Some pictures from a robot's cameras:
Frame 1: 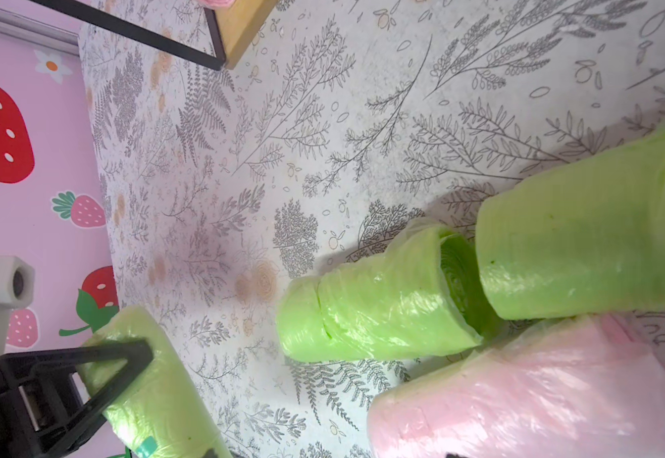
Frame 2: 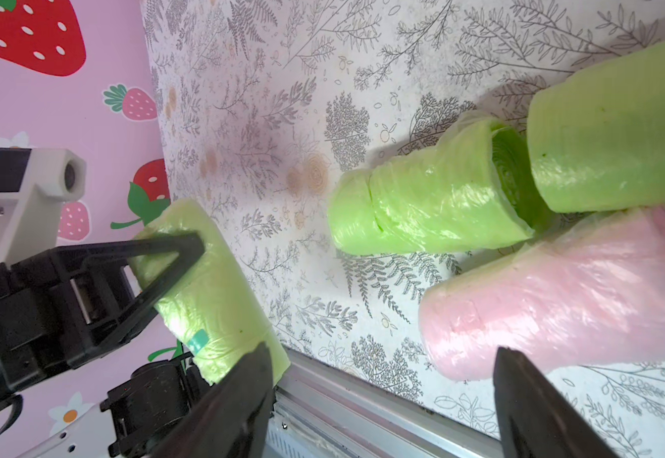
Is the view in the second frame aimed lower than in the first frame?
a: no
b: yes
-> b
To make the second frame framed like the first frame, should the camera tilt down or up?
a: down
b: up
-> b
